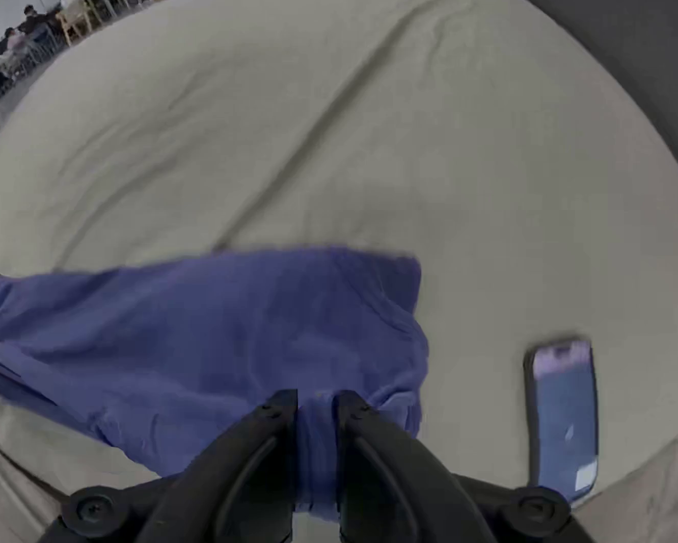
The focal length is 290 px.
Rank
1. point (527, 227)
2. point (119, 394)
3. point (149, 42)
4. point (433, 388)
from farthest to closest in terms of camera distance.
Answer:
1. point (149, 42)
2. point (527, 227)
3. point (433, 388)
4. point (119, 394)

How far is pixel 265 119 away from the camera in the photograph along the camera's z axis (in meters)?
0.287

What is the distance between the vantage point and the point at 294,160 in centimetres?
26.1

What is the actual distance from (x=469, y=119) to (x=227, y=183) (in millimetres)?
273

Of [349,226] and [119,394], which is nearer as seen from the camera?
[119,394]

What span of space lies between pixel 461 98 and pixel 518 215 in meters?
0.172

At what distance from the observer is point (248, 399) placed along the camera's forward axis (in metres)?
0.125

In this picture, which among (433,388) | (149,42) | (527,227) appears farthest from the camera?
(149,42)

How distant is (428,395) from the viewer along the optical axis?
0.618 ft

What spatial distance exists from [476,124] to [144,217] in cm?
37.2

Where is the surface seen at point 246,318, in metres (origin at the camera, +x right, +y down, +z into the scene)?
(-0.045, 0.023, 0.136)

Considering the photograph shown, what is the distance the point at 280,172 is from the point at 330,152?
5.2cm

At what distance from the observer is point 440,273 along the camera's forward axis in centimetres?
21.9

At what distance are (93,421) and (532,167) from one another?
42.8 cm

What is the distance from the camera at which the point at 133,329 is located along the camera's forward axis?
13.2cm

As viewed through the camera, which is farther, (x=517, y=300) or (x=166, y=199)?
(x=166, y=199)

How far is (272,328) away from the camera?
13.6cm

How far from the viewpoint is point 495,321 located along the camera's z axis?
0.204 m

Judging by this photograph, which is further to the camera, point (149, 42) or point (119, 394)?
point (149, 42)

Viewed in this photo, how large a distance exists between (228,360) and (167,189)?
0.219 m

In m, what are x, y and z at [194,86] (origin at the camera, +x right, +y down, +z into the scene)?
(-0.201, -0.268, 0.326)

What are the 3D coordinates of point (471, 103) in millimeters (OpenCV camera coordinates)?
(165, -203, 295)

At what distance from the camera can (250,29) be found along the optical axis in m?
0.392
